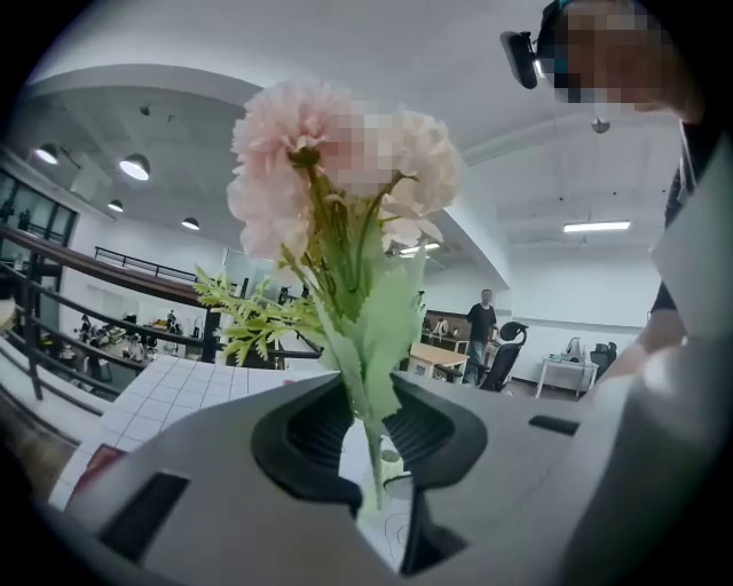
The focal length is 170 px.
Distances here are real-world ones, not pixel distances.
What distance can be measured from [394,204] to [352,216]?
0.085ft

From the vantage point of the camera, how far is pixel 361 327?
9.3 centimetres

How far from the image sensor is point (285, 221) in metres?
0.093

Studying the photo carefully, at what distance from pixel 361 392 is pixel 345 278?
0.225 feet

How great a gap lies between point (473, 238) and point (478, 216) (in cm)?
47.3

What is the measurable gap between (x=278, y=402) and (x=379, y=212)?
0.359 feet

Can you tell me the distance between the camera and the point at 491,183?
2.283m

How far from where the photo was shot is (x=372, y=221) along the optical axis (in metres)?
0.095

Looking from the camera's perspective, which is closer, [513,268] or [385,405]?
[385,405]

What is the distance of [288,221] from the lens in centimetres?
9.3

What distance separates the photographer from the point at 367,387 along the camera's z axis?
0.093m

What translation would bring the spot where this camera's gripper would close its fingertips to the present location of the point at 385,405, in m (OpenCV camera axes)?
(0.002, 0.013, -0.022)

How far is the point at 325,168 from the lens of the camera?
0.275 ft

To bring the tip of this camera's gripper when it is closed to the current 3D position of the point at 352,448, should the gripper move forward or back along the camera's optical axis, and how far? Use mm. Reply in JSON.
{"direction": "forward", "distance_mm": 192}

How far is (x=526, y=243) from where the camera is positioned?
343.5 centimetres

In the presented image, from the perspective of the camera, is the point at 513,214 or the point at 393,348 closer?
the point at 393,348

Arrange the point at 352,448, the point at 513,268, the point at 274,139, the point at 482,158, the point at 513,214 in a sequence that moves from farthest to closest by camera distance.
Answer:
the point at 513,268 > the point at 513,214 > the point at 482,158 > the point at 352,448 > the point at 274,139

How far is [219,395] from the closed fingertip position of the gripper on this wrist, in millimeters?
510

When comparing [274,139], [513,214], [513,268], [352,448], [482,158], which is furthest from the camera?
[513,268]

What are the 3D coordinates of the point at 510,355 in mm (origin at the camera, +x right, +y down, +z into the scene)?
(1127, 519, 1088)

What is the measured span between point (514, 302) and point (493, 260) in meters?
1.795

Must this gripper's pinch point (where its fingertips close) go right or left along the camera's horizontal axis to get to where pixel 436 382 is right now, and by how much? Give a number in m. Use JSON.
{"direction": "right", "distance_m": 0.029}

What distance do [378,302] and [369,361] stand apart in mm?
34

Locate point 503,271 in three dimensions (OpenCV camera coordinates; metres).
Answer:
(3.031, -0.402, 3.268)

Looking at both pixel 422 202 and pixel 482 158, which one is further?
pixel 482 158

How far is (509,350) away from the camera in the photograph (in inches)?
41.10

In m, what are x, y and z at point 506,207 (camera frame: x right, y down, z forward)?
(2.752, -1.626, 2.679)
